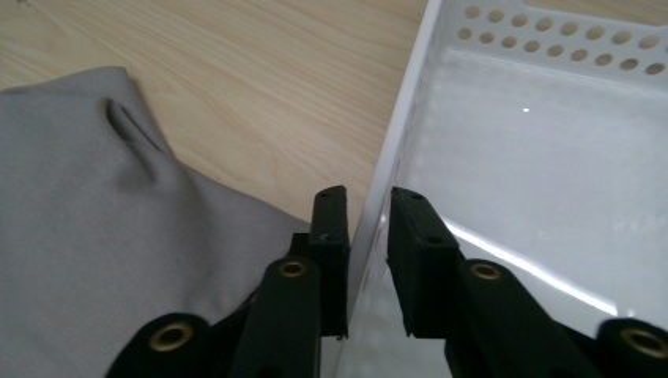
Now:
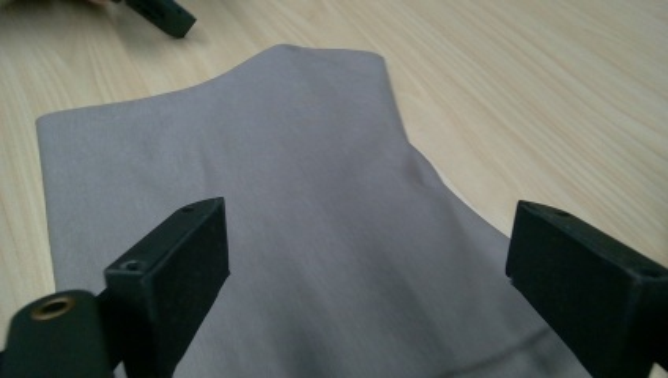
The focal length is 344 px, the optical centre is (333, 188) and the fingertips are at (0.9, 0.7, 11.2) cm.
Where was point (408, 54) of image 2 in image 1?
[157, 52]
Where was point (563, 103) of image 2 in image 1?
[310, 49]
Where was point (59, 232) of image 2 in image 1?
out of view
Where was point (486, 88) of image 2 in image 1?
[237, 61]
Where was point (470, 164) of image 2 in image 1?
[230, 141]
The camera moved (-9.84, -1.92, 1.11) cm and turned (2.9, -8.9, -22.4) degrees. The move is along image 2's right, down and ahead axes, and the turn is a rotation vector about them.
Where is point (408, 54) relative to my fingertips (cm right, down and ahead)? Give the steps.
Match in image 1: (157, 52)
Lens distortion: small
Corrected for the turn = (157, 52) rotated by (-2.9, 8.9, 22.4) degrees = (277, 35)
Parallax in x = 277 - 408 = -131 px
Pixels from centre = 277 - 333 = -56 px
Depth = (focal length * move right - pixels from centre * move ahead) / parallax = (344 * (-9.84) - (-56) * 1.11) / (-131) = (-3384.96 - (-62.16)) / (-131) = -3322.8 / (-131) = 25.4 cm
Right of the camera ~ 5.6 cm
Down from the camera ~ -10.0 cm
Offset = (right, down, depth) - fingertips = (5.6, -10.0, 25.4) - (0.9, 0.7, 11.2) = (4.7, -10.7, 14.2) cm
Between the fingers? no
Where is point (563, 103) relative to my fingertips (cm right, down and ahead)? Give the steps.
Match in image 1: (310, 49)
Lens distortion: small
Corrected for the turn = (310, 49) rotated by (-2.9, 8.9, 22.4) degrees = (413, 79)
Parallax in x = 413 - 563 = -150 px
Pixels from centre = 413 - 333 = 80 px
Depth = (focal length * move right - pixels from centre * move ahead) / parallax = (344 * (-9.84) - 80 * 1.11) / (-150) = (-3384.96 - 88.8) / (-150) = -3473.76 / (-150) = 23.2 cm
Right of the camera ~ 15.7 cm
Down from the camera ~ -5.8 cm
Offset = (right, down, depth) - fingertips = (15.7, -5.8, 23.2) - (0.9, 0.7, 11.2) = (14.8, -6.5, 12.0) cm
Between the fingers? no
